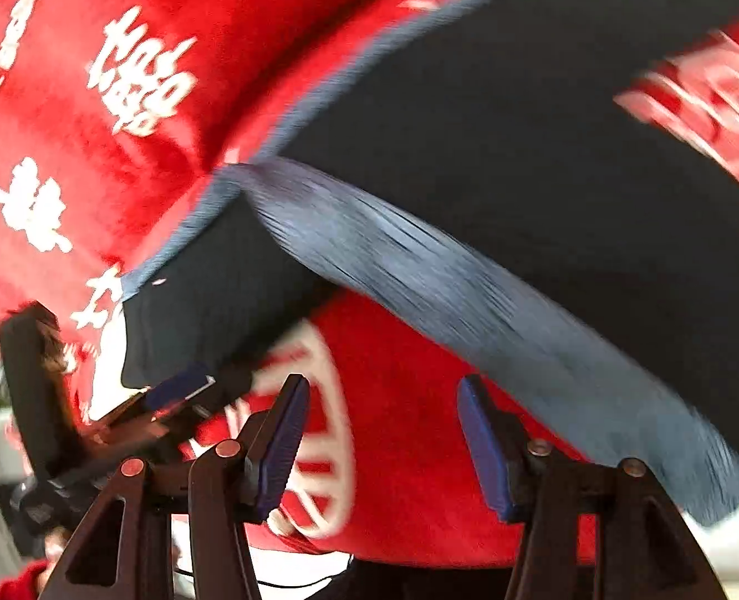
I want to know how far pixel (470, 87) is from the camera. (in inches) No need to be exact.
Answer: 7
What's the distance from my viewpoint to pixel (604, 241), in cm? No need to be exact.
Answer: 14
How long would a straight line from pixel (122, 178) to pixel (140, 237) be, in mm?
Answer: 138
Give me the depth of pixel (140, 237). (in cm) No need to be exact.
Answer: 49
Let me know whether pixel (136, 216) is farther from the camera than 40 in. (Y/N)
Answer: N
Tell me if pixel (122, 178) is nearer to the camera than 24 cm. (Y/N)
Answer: N
